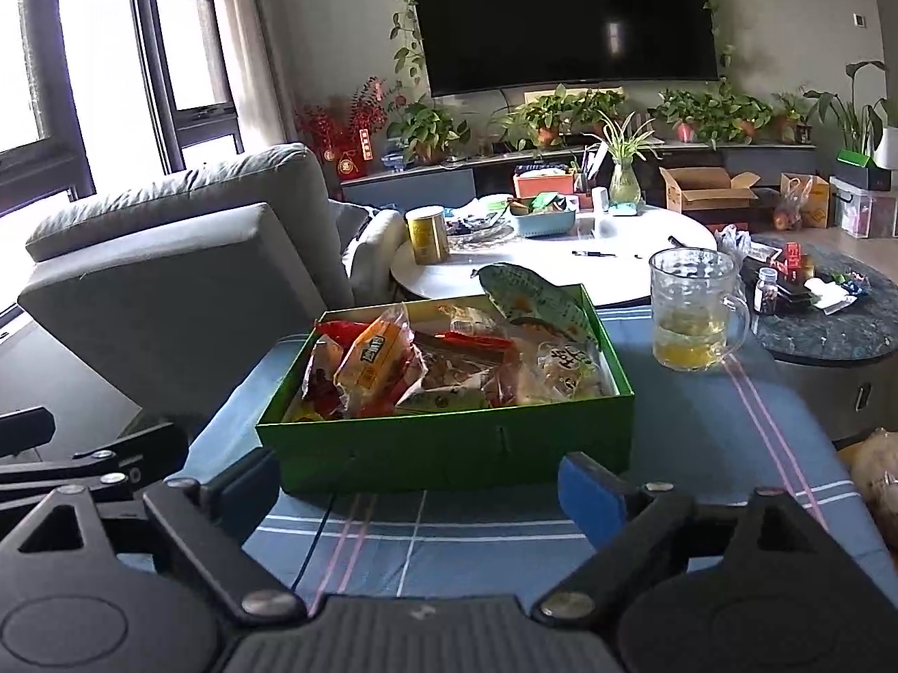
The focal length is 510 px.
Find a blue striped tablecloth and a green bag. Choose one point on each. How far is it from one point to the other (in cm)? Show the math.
Blue striped tablecloth: pixel (722, 462), depth ~ 32.5 cm
Green bag: pixel (540, 302), depth ~ 43.2 cm
Gap across the image ~ 17.4 cm
Depth gap = 43.2 - 32.5 = 10.7 cm
Straight-line distance = sqrt(gap across the image**2 + depth gap**2) = sqrt(17.4**2 + 10.7**2) = 20.4 cm
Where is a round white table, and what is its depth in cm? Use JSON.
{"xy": [558, 254], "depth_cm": 105.2}
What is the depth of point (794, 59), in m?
2.027
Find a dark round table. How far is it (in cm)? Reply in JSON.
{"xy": [837, 335], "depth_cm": 71.5}
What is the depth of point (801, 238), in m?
1.948
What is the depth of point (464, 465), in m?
0.354
